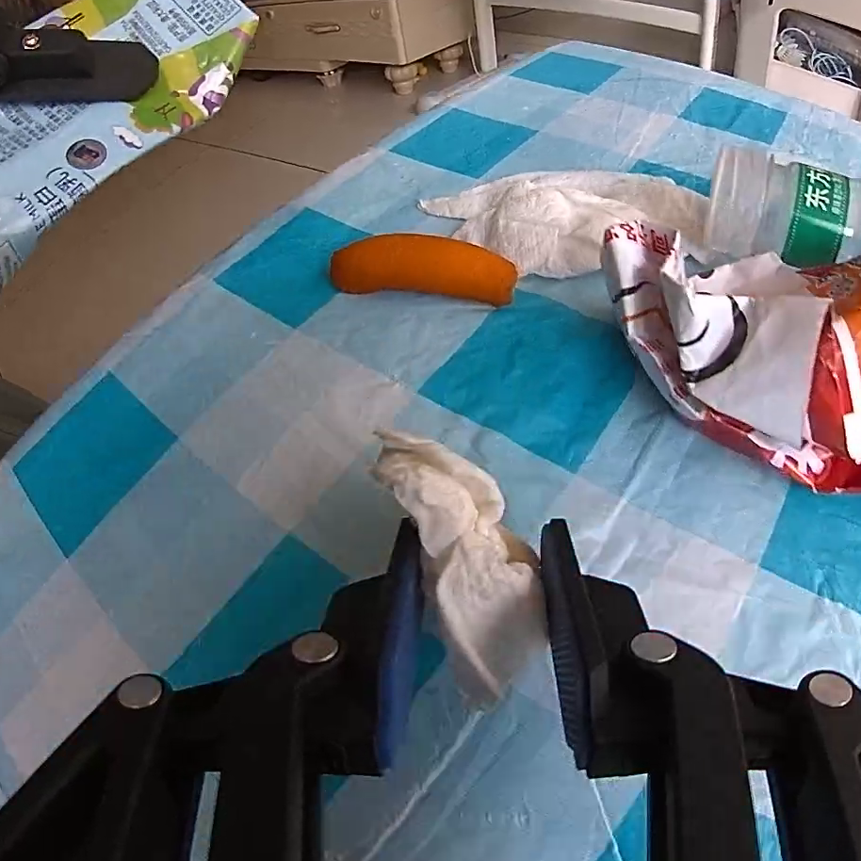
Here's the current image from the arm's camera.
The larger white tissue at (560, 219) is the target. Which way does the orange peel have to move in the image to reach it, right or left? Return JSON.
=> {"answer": "right"}
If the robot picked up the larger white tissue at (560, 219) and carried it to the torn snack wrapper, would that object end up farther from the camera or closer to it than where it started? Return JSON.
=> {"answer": "closer"}
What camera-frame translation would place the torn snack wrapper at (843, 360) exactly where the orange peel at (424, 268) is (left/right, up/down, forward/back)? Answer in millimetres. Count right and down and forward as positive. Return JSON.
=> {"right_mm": -104, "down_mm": -35, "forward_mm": 73}
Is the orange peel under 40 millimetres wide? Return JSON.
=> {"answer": true}
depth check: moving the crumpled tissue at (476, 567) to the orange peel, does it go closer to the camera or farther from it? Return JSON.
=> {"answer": "farther"}
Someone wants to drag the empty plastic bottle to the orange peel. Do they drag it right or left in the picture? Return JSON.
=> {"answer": "left"}
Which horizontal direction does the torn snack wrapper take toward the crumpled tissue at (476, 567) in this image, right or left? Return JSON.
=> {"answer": "left"}
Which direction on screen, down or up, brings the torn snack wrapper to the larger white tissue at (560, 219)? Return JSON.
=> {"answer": "up"}
